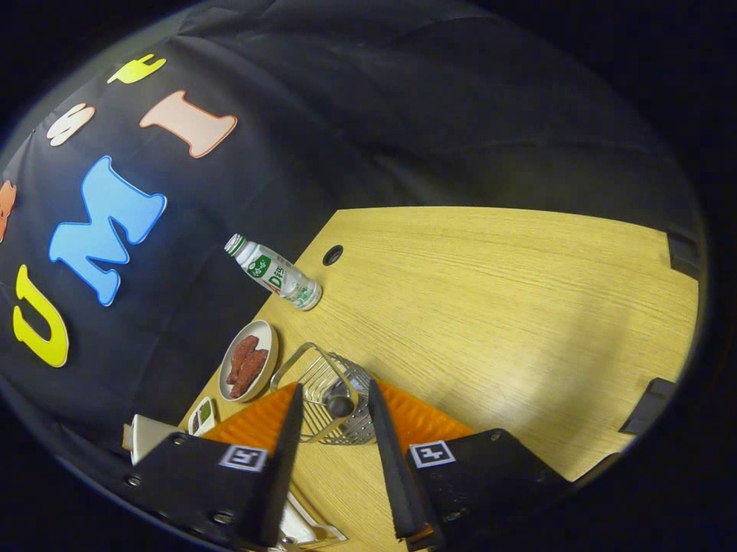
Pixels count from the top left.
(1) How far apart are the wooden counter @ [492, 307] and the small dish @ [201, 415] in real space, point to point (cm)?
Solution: Approximately 62.5 cm.
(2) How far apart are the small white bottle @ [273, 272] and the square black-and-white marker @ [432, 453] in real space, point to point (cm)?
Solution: Approximately 36.9 cm.
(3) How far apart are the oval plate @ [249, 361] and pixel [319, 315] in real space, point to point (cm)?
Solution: Approximately 18.0 cm.
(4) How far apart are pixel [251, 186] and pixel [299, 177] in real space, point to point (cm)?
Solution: Approximately 12.9 cm.
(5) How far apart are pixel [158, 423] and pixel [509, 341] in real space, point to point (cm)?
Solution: Approximately 78.0 cm.
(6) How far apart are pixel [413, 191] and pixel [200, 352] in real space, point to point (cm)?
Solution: Approximately 78.3 cm.
